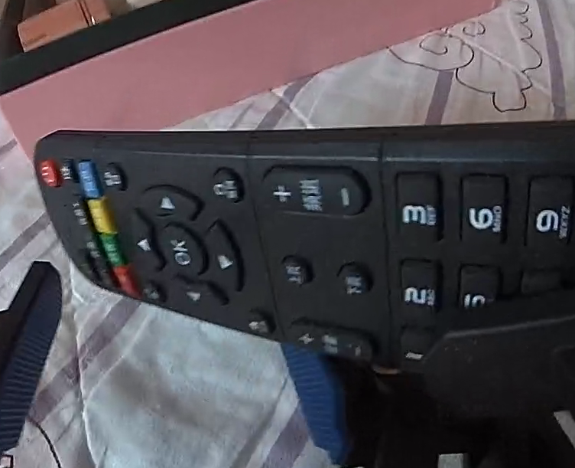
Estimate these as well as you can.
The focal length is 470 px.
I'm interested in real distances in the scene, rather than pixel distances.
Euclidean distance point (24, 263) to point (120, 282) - 3.0 inches.
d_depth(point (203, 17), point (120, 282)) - 2.8 inches.
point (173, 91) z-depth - 7.9 inches.
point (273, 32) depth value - 8.0 inches.
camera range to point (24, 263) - 6.3 inches.
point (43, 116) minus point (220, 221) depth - 3.7 inches.
